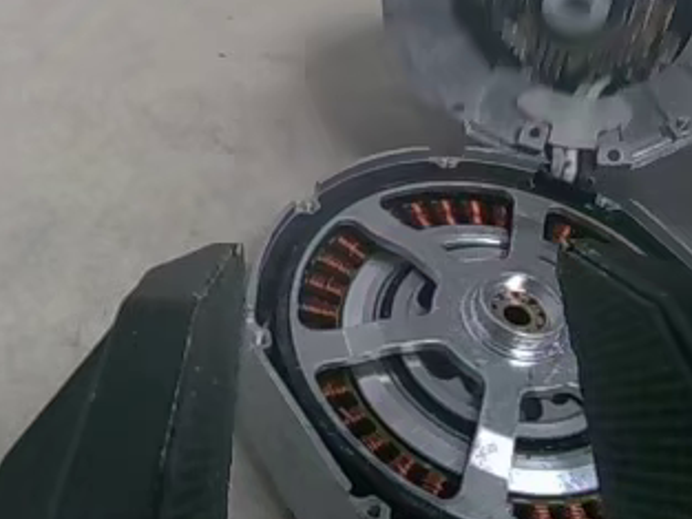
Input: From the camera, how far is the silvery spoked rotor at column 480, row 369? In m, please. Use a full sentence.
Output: In this image, the depth of the silvery spoked rotor at column 480, row 369 is roughly 0.150 m.
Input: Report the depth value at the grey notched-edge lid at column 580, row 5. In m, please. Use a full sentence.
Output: The grey notched-edge lid at column 580, row 5 lies at roughly 0.192 m from the camera.
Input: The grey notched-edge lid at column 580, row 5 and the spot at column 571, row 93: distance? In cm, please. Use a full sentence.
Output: distance from the grey notched-edge lid at column 580, row 5 to the spot at column 571, row 93 is roughly 2.1 cm
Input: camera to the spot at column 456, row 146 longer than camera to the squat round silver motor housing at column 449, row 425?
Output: Yep
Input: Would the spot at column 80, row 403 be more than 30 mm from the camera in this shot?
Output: Yep
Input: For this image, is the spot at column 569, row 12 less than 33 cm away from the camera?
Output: Yep
